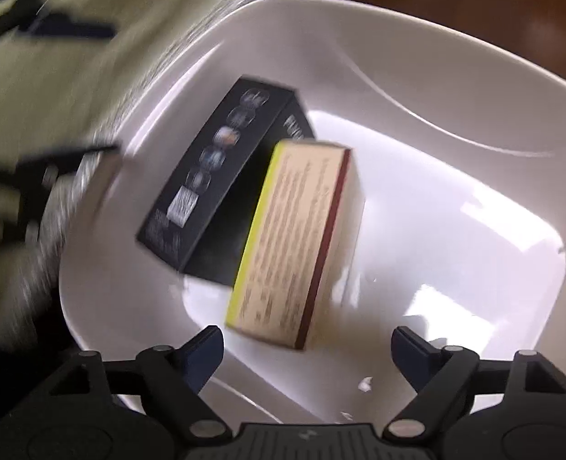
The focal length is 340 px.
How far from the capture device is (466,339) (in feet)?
0.650

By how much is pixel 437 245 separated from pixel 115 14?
372 mm

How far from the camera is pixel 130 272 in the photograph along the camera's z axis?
20.7 cm

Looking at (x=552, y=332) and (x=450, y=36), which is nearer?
(x=450, y=36)

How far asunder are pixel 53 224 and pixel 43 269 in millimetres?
56

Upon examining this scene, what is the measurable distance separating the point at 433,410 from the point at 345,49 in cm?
21.1

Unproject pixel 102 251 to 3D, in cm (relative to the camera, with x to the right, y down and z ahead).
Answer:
(-11.0, 1.2, 18.6)

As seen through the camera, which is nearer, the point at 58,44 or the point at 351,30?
the point at 351,30

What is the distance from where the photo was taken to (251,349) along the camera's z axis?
0.237m

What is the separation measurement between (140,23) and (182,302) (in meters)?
0.298

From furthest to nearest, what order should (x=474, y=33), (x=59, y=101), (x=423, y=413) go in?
(x=474, y=33), (x=59, y=101), (x=423, y=413)

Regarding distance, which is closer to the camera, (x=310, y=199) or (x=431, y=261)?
(x=310, y=199)

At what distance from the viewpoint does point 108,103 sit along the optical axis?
322 mm

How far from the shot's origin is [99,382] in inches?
2.70

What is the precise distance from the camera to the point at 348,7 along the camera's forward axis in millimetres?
168

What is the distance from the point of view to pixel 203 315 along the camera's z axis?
24.9cm

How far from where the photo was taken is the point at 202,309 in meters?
0.250

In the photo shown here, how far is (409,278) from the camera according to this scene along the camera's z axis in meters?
0.222

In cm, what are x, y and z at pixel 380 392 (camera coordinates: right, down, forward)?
(6.6, 11.1, 20.6)

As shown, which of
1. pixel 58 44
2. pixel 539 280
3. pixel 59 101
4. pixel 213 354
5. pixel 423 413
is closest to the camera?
pixel 423 413

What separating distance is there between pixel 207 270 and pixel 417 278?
141 millimetres

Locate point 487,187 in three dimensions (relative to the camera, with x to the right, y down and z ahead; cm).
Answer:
(15.0, -3.3, 21.7)

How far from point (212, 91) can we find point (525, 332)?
0.874 feet
